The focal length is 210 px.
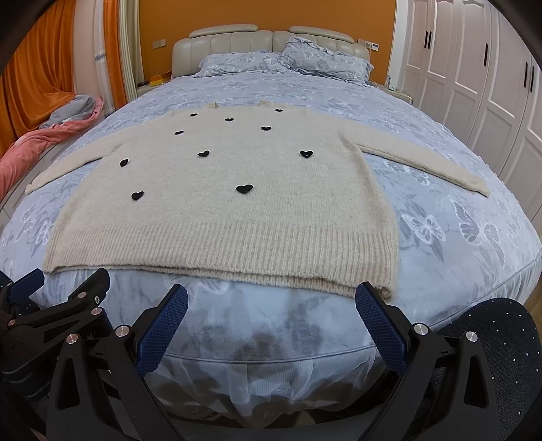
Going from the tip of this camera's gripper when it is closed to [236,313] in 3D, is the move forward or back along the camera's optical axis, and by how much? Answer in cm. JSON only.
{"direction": "forward", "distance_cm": 3.2}

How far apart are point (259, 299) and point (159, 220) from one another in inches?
5.68

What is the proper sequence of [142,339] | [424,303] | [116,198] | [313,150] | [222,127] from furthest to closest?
[222,127], [313,150], [116,198], [424,303], [142,339]

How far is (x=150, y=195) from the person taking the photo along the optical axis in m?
0.244

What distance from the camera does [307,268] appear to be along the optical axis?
178mm

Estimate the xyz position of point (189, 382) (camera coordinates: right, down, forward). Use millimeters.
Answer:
(-64, 119, 120)

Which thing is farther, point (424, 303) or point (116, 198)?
point (116, 198)

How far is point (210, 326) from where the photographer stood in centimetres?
15.3

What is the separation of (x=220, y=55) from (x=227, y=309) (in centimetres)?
184.5

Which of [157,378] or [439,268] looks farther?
[439,268]

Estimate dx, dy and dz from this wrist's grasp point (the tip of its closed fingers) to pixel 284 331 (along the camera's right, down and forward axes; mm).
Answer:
(8, 46, 24)

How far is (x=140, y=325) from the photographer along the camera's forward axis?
0.216 ft

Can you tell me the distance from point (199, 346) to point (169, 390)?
4.9cm

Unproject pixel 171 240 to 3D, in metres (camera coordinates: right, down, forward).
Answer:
(-0.103, 0.013, 0.197)

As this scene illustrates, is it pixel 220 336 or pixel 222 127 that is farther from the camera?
pixel 222 127

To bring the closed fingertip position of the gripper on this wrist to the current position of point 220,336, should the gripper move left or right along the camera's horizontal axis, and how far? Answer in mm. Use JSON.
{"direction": "left", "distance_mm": 43}

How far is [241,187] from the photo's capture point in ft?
0.827

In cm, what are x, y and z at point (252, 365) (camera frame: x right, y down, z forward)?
(-1.6, 10.6, 13.6)

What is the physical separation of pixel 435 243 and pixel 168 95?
1.109 m

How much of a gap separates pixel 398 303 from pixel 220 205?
213mm

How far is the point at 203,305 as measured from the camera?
0.537 ft

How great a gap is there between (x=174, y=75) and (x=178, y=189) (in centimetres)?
192.2

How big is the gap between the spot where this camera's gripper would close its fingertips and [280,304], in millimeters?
47

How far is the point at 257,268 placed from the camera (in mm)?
180

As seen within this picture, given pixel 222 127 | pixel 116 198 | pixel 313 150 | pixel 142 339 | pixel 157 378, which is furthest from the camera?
pixel 222 127

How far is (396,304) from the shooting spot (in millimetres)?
163

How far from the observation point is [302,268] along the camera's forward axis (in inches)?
7.02
